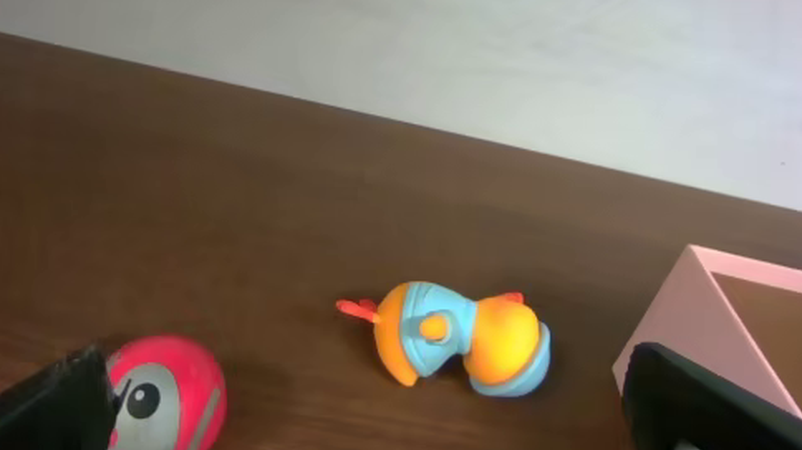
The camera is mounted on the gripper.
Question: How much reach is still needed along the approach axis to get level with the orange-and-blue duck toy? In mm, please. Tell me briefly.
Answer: Looks like 150 mm.

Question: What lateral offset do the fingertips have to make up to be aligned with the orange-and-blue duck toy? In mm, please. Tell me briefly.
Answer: 31 mm to the right or so.

